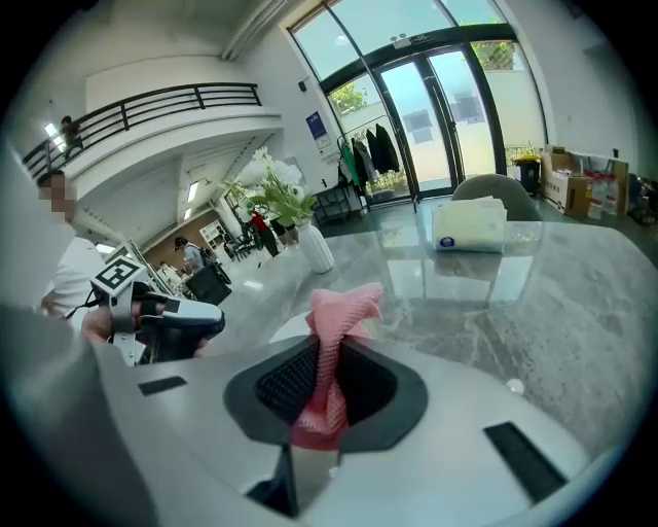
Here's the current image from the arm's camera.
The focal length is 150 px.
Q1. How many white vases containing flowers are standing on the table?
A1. There is one white vase containing flowers on the table.

Q2. Any idea how far the point at column 287, row 327 is from pixel column 357, row 203?
A2. 2.996 m

Q3. Which is nearer to the camera, would you say: the point at column 287, row 327 or pixel column 411, row 189?
A3. the point at column 287, row 327

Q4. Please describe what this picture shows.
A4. A fisheye view from a gripper shows a pink cloth held above a glossy marbled table in a bright, high-ceilinged room, with a person holding a device on the left and glass doors in the background.

Q5. how far is it pixel column 428, row 129 to pixel column 334, row 244
A5. 2.832 m

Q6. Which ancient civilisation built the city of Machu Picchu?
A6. The Inca civilisation

